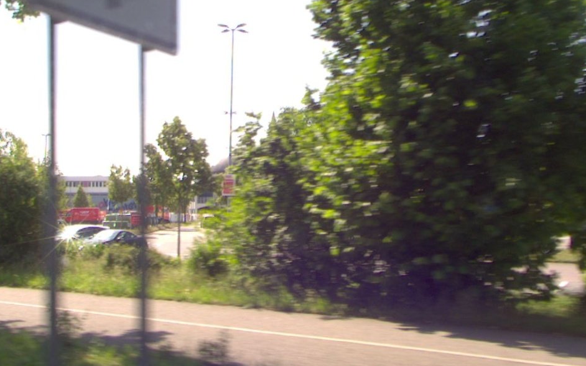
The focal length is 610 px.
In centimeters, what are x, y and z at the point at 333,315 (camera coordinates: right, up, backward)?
(64, -204, -969)

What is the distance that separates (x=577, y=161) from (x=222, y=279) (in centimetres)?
626

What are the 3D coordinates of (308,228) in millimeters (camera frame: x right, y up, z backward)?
(269, -816, -11255)

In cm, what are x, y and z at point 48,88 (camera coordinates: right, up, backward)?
(-116, 43, -287)

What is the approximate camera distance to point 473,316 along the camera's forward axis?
907 cm

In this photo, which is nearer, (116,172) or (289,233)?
(289,233)

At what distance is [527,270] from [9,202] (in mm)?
12805

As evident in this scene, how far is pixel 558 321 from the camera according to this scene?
8.72 m

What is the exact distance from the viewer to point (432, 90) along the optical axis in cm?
976

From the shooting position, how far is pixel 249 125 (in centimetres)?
1285

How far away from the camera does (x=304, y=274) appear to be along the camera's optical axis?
11344 millimetres

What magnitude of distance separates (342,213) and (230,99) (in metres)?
25.4

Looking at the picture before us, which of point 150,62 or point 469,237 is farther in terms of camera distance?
point 469,237

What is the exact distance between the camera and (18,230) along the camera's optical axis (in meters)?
15.8

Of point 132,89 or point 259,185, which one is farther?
point 259,185

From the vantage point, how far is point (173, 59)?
11.7ft

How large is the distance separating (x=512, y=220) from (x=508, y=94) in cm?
200

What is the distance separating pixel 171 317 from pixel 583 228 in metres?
6.94

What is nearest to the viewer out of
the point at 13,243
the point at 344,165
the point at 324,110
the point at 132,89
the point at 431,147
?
the point at 132,89

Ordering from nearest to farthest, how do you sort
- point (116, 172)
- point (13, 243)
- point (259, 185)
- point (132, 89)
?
point (132, 89), point (259, 185), point (13, 243), point (116, 172)

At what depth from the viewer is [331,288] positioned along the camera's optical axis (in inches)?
428

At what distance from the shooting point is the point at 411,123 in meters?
9.53

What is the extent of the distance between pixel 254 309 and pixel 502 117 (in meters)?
4.85
